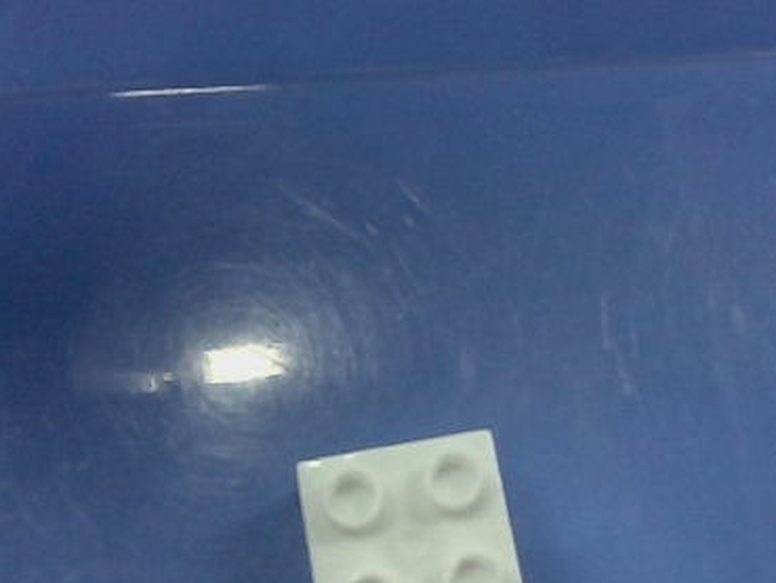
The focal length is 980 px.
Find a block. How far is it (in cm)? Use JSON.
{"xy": [413, 556], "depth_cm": 15.3}
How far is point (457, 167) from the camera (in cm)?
19.6
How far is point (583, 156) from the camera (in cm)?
19.9
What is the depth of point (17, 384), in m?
0.17
